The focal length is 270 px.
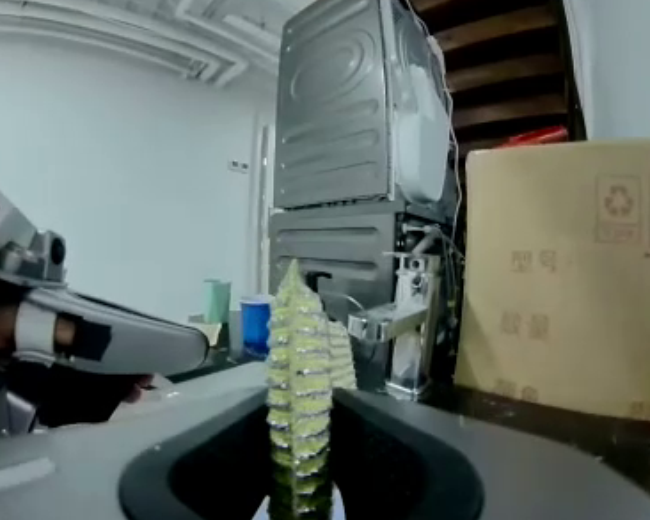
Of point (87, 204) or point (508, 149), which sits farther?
point (87, 204)

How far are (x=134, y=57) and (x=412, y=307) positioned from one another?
2670 mm

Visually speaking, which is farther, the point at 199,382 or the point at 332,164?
the point at 332,164

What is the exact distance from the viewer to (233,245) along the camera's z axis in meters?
2.462

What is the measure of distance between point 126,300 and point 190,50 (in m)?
2.028

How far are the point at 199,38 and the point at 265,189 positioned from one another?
4.909 feet

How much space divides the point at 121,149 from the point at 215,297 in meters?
1.935

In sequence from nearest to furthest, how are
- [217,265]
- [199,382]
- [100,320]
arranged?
1. [100,320]
2. [199,382]
3. [217,265]

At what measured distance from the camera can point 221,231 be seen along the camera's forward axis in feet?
7.716

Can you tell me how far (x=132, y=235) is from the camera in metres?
1.757

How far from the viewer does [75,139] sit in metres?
1.357

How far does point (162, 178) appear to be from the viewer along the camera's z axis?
1.904 m

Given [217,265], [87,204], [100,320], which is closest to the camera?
[100,320]

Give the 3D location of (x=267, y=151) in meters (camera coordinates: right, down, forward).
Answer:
(-0.597, -1.135, 2.637)

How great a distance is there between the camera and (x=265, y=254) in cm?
271.7

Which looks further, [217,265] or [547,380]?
[217,265]

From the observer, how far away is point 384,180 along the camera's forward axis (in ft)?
2.218

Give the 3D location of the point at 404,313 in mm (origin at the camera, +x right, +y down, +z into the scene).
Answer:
(79, 53, 260)

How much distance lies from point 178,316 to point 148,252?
1.962ft

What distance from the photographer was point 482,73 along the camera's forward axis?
135.3cm

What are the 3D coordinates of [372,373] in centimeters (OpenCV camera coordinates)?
(6.9, 16.4, 36.9)

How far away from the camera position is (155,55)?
1.587 metres

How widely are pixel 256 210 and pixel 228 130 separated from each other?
2.734 feet
